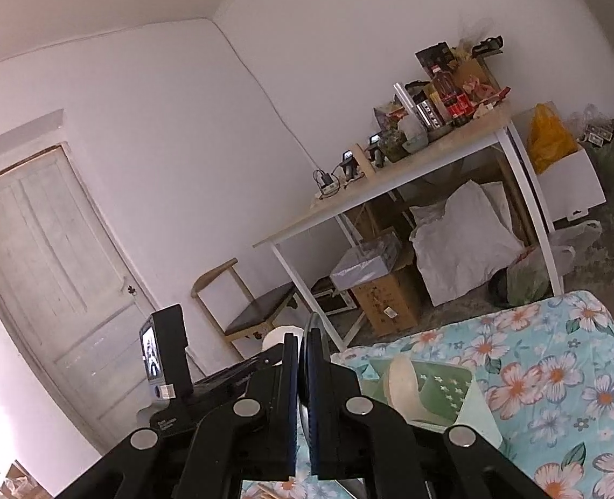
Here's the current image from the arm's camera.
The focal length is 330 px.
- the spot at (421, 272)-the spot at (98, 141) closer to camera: the spot at (421, 272)
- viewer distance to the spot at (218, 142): 2.3 m
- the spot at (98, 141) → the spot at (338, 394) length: 2.2 m
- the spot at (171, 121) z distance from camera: 2.1 m
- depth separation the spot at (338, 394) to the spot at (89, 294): 1.5 m
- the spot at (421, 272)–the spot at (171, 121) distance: 1.9 m
